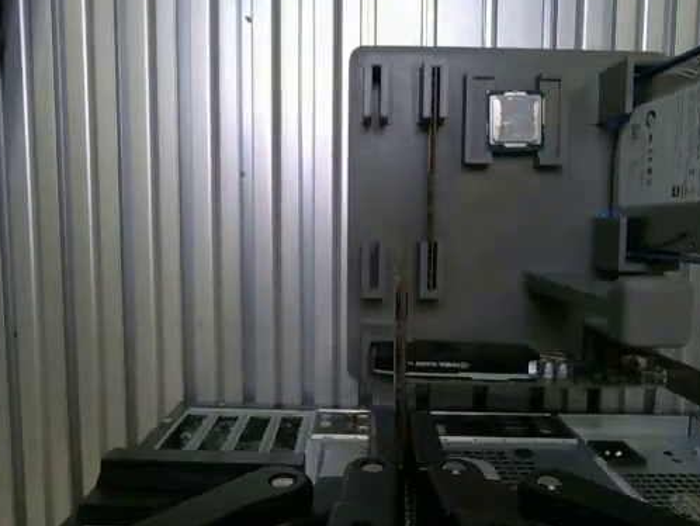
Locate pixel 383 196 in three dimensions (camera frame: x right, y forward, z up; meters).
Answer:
(0.021, 0.354, 0.042)

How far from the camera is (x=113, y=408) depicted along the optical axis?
0.37 meters

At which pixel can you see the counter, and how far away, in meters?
(193,214), 0.364 meters

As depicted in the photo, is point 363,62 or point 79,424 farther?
point 79,424

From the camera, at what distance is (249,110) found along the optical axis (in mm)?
359

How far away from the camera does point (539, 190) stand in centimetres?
35.4

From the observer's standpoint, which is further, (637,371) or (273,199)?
(273,199)

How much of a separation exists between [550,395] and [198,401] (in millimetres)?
238

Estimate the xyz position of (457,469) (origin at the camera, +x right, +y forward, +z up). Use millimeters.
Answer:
(21, 109, -41)

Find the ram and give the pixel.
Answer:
(401, 341)

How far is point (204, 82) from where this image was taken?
0.36m

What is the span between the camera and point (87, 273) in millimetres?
365

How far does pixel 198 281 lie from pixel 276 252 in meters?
0.05

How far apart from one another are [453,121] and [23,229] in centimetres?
28.6

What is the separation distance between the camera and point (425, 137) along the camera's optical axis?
0.35 meters

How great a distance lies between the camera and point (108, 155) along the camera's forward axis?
1.181 feet

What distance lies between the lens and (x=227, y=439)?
31.4cm

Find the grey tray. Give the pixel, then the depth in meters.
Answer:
(501, 244), 0.357 meters

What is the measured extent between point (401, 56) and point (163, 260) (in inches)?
7.87

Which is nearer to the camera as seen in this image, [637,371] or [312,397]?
[637,371]
